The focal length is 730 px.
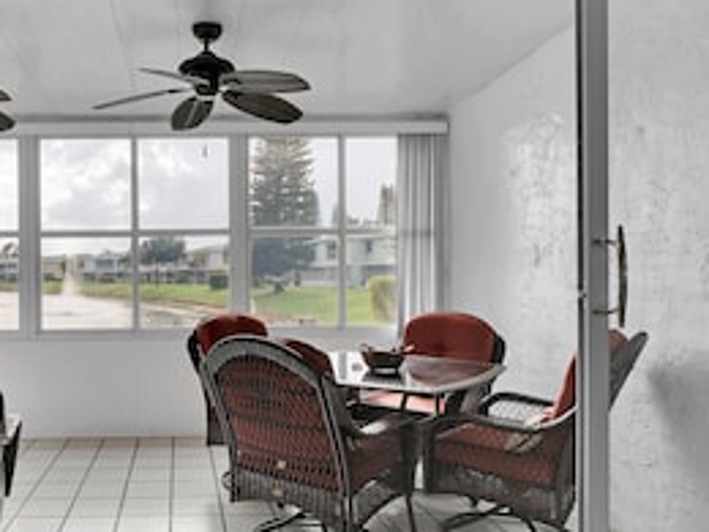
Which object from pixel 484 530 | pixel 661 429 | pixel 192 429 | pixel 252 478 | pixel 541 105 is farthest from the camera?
pixel 192 429

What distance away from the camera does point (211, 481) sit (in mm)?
4239

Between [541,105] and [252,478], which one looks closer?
[252,478]

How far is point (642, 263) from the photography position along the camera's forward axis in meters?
2.43

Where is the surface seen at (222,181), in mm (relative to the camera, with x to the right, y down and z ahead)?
(-1078, -668, 5647)

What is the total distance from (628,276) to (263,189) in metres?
3.79

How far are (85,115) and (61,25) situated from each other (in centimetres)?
183

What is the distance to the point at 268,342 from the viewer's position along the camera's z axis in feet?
9.10

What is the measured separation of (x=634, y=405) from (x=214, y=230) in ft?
12.6

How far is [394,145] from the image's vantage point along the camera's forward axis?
5951 millimetres

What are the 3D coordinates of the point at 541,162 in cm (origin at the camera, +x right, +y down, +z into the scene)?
(101, -60, 454)

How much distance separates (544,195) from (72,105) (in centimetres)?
321

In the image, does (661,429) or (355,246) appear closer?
(661,429)

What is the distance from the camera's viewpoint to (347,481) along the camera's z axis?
9.18 ft

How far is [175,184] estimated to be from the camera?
555 cm

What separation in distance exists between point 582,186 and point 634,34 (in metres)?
0.55

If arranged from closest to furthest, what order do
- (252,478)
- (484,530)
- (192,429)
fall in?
(252,478), (484,530), (192,429)

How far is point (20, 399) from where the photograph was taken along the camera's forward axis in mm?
5123

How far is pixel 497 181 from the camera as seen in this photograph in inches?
203

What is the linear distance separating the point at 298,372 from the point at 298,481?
1.57ft

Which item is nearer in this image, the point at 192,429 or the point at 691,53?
the point at 691,53

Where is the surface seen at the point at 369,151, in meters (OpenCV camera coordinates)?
(0.06, -0.91, 5.94)

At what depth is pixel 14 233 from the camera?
17.1 ft
